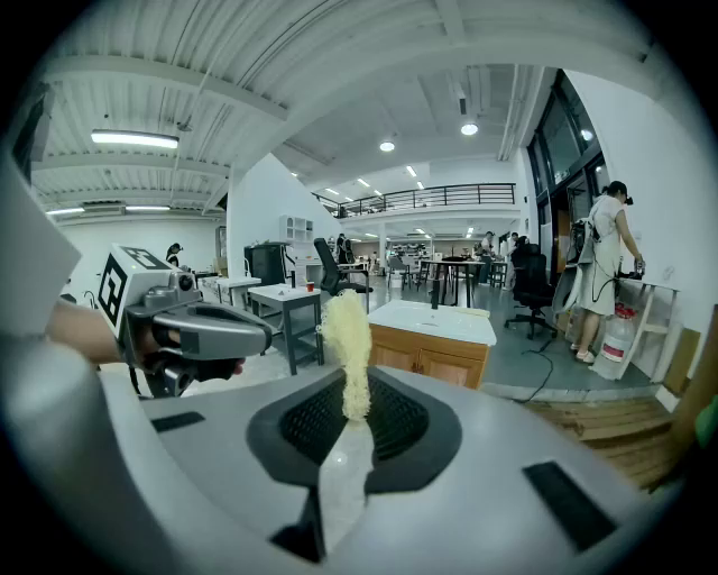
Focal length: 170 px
I need to know if the spot at pixel 456,188 is closer than 28 ft to the camera.
[a] Yes
[b] No
a
Find the depth of the spot at pixel 435,147.
[a] 16 ft
[b] 9 ft
a
distance from camera to the spot at pixel 397,293?
[a] 2 ft
[b] 4 ft
b
Which of these two is further from the camera: the spot at pixel 224,349, the spot at pixel 467,299?
[a] the spot at pixel 224,349
[b] the spot at pixel 467,299
b
Estimate the camera's range to the spot at pixel 267,198.
[a] 2 ft
[b] 11 ft
[c] 3 ft
[d] 6 ft
b
